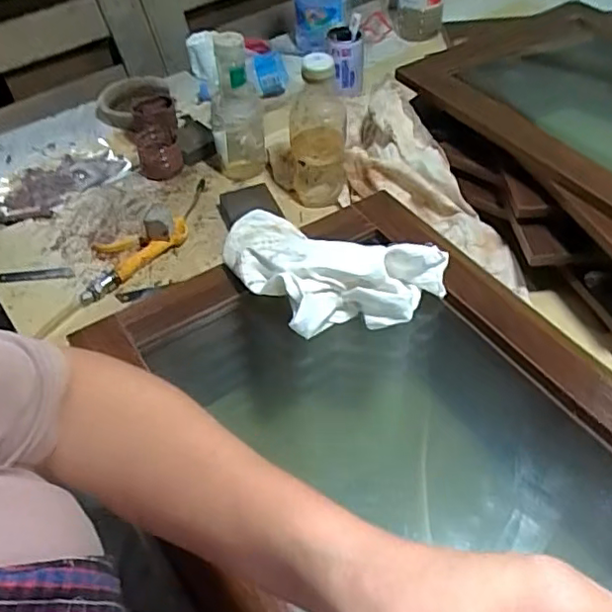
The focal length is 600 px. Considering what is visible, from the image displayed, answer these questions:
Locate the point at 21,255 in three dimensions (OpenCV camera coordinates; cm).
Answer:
(-39.0, -6.9, 82.5)

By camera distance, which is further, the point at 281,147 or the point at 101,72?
the point at 101,72

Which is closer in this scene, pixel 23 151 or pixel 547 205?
pixel 547 205

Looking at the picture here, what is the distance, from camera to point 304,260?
20.07 inches

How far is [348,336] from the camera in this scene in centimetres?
55.4

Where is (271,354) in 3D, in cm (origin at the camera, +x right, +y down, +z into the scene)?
(-3.3, 4.7, 58.0)

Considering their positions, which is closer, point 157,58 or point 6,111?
point 6,111

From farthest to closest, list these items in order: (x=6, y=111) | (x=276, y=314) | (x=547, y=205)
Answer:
(x=6, y=111) > (x=547, y=205) > (x=276, y=314)

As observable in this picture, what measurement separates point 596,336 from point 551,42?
1.376ft

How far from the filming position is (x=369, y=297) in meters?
0.507

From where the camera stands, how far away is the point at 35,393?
318 millimetres

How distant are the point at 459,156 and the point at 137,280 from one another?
17.51 inches

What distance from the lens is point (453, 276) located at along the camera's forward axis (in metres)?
0.555

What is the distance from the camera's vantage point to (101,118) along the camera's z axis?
3.461 feet

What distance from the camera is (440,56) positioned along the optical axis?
0.828 meters

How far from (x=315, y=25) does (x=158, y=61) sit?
53.4cm

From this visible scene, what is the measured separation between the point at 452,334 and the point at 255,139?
1.520 feet

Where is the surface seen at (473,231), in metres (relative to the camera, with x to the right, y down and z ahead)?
(0.209, -0.093, 0.753)

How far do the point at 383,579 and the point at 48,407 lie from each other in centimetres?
20.2

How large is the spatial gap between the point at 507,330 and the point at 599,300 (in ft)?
0.759

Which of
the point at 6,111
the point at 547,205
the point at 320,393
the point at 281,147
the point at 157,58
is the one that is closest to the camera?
the point at 320,393

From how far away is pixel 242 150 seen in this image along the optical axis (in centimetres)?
91.2

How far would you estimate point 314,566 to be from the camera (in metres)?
0.240
